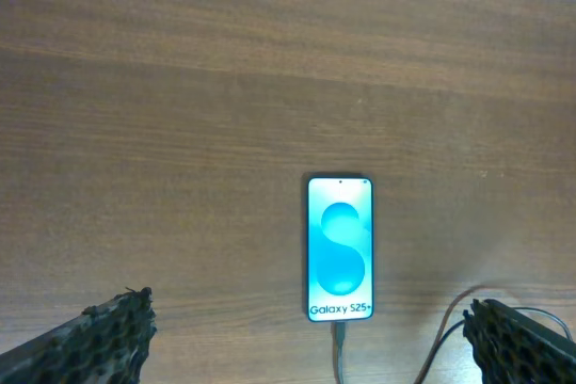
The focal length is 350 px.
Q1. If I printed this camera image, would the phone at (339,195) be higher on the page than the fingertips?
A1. yes

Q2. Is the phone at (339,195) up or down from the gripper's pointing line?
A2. down

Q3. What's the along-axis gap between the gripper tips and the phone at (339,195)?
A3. 27.6 centimeters

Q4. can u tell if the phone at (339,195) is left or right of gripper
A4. right

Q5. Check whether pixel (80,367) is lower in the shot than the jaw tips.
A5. yes

